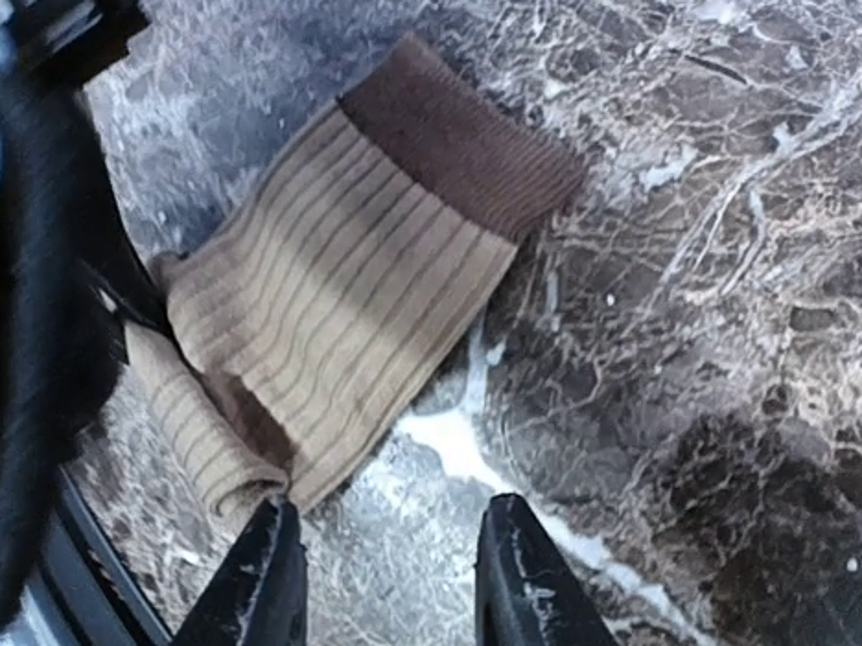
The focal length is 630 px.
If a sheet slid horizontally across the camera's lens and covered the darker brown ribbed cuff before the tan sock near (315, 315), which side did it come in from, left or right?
Right.

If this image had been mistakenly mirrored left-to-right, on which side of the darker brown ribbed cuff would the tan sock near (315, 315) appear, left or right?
Right.

